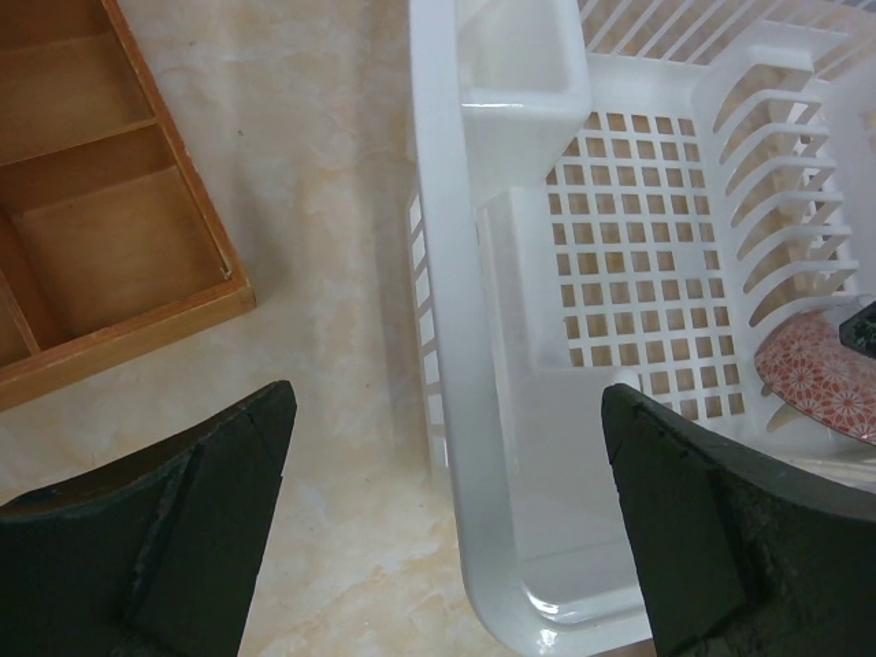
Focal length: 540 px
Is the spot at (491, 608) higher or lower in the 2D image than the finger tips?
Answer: lower
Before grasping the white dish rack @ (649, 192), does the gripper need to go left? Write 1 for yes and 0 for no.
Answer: 0
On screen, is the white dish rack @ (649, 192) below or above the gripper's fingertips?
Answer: above
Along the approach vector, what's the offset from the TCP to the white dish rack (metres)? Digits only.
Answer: 0.223
